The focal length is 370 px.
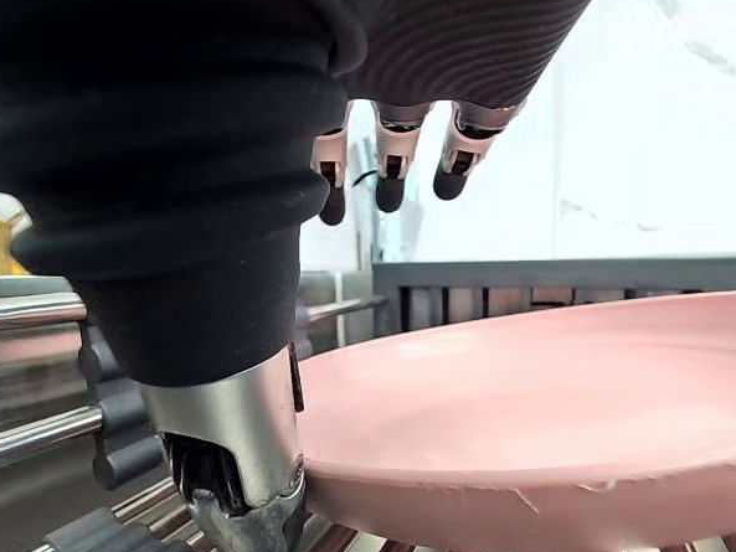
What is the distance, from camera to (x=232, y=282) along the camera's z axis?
0.171ft

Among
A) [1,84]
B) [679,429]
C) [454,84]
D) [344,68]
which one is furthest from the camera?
[679,429]

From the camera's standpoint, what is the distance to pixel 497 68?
8.1 cm

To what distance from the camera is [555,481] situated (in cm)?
6.1

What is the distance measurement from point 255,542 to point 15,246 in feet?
0.209

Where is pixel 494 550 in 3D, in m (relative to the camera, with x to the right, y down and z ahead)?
(0.023, 0.050, 0.068)

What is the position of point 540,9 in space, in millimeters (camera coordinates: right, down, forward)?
(28, -44, 66)

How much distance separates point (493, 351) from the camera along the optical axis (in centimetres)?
23.5

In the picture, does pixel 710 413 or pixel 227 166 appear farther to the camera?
pixel 710 413

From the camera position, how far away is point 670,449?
113mm

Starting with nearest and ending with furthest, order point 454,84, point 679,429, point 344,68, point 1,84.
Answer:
1. point 1,84
2. point 344,68
3. point 454,84
4. point 679,429

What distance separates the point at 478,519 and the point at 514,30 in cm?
8.7

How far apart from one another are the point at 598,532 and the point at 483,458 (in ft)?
0.207

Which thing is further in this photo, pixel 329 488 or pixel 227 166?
pixel 329 488

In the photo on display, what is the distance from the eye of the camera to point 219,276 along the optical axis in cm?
5.1

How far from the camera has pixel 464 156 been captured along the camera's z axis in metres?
0.138

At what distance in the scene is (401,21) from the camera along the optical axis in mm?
66

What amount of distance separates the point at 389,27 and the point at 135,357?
0.224 feet

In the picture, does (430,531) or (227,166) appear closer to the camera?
(227,166)

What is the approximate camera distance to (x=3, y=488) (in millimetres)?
100

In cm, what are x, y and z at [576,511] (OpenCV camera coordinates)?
(3.3, 3.8, 6.0)
